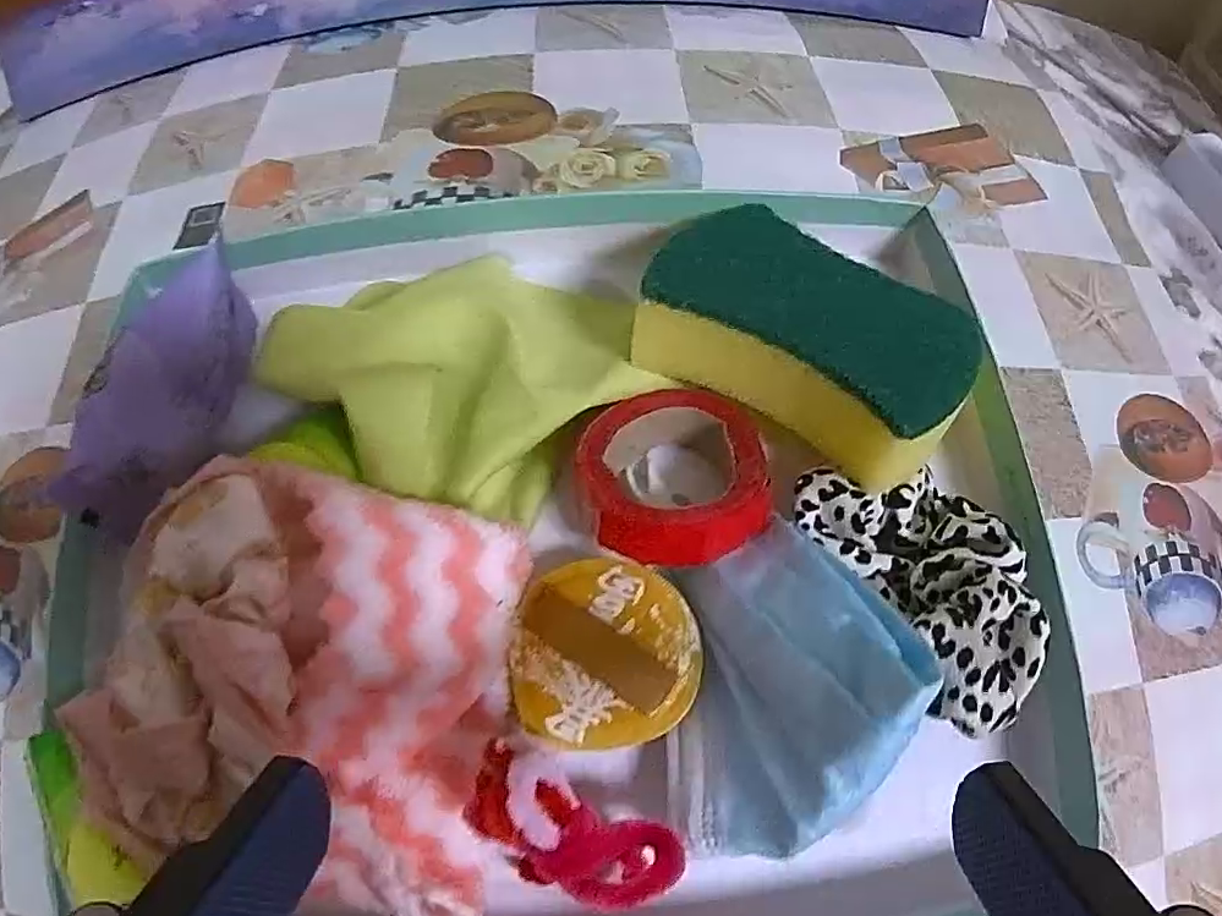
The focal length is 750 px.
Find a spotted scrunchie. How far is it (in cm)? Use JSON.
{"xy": [951, 566], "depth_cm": 18.9}
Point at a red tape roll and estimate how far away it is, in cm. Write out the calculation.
Location: (652, 533)
Opposite edges: (586, 499), (765, 459)
Size in pixels = √((765 - 586)² + (499 - 459)²) = 183 px
Physical size ≈ 4.9 cm
Depth = focal length · physical size / size in pixels = 750 · 4.9 / 183 = 20.1 cm
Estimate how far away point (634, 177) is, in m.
0.271
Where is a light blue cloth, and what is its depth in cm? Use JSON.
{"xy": [815, 694], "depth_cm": 15.4}
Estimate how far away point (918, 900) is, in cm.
18.6
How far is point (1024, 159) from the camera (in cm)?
29.3
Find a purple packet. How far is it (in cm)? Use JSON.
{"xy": [163, 390], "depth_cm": 18.3}
